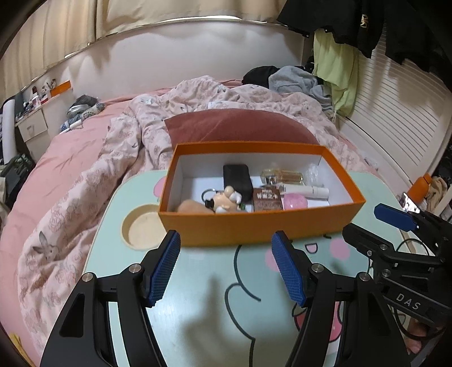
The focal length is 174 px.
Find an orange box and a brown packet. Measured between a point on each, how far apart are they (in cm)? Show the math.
Orange box: pixel (254, 225), depth ≈ 17.1 cm
Brown packet: pixel (267, 199), depth ≈ 22.9 cm
Offset across the image ≈ 3.5 cm
Depth offset = 22.9 - 17.1 = 5.8 cm
Total distance = √(offset across the image² + depth offset²) = √(3.5² + 5.8²) = 6.8 cm
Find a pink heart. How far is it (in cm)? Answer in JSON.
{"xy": [295, 201], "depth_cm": 23.9}
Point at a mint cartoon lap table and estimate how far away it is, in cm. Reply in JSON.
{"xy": [197, 310], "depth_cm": 14.6}
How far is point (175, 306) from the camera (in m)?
0.147
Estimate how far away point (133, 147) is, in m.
0.488
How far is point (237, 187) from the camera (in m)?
0.234
